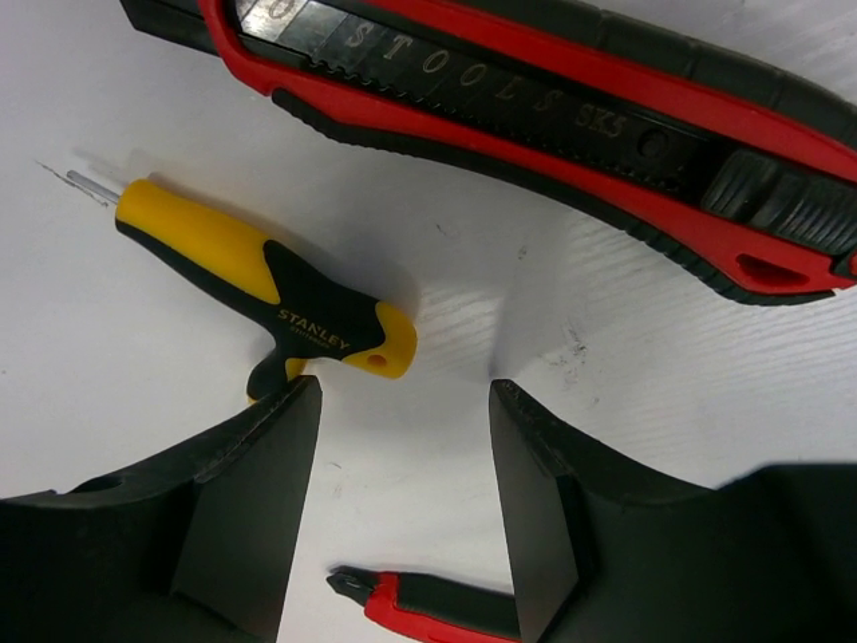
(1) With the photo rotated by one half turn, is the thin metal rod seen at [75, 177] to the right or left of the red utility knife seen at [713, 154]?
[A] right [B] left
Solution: [A]
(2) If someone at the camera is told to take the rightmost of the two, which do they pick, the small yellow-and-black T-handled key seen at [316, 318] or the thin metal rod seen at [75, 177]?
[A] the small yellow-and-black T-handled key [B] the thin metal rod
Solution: [A]
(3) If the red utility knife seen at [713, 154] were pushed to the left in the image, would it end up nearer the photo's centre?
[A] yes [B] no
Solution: [A]
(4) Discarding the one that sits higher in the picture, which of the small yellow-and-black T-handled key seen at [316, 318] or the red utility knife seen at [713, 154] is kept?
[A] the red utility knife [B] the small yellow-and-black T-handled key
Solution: [B]
